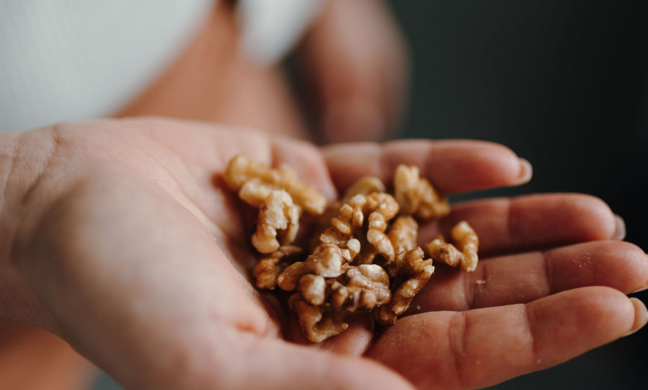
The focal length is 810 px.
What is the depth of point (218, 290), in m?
0.190
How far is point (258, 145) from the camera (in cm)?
27.3
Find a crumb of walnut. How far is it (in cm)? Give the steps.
Location: (267, 182)
Edge pixels: (226, 170), (324, 201)
Size in pixels = sqrt((324 - 226)**2 + (201 - 170)**2) = 103 px
True size ~ 3.2 cm
Depth = focal length * true size / size in pixels = 810 * 3.2 / 103 = 25.2 cm
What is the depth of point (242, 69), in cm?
35.2
